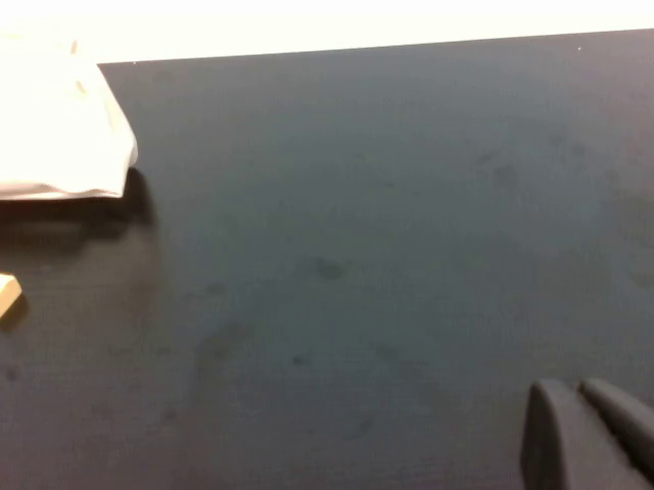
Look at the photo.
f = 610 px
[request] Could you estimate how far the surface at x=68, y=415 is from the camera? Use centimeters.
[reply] about 23.5 cm
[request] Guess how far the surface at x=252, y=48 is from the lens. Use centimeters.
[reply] about 49.6 cm
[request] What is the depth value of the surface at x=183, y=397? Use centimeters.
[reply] about 24.0 cm
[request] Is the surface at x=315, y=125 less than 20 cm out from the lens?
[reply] no
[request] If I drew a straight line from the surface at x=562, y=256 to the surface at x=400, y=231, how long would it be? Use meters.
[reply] about 0.078 m
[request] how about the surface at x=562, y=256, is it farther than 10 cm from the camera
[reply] yes
